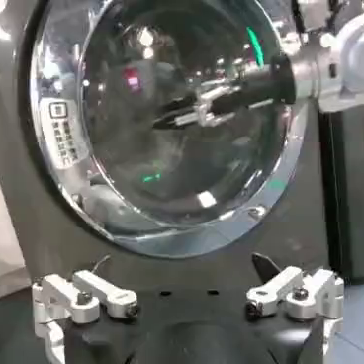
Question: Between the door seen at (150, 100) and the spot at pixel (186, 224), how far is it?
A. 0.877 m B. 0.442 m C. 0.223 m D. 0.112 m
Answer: C. 0.223 m

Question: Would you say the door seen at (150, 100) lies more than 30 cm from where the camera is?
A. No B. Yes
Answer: B. Yes

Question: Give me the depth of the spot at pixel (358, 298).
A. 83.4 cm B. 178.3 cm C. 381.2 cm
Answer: A. 83.4 cm

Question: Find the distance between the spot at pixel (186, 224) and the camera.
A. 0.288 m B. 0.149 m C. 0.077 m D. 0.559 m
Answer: D. 0.559 m

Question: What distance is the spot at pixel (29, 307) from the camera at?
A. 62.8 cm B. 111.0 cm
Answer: B. 111.0 cm

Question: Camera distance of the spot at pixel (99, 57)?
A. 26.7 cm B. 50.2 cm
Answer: B. 50.2 cm

